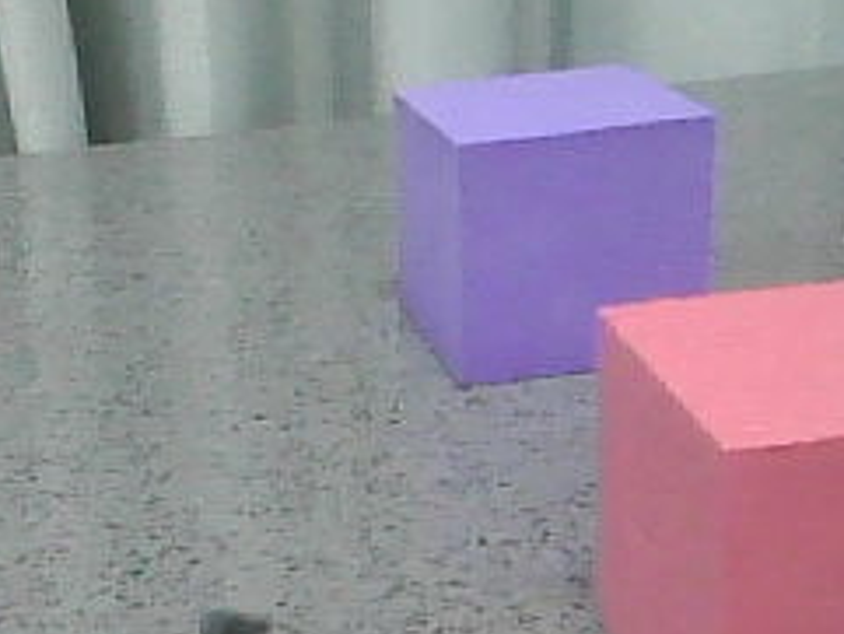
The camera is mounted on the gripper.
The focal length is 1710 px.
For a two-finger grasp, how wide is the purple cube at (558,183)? approximately 76 mm
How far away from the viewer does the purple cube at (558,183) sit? approximately 389 mm
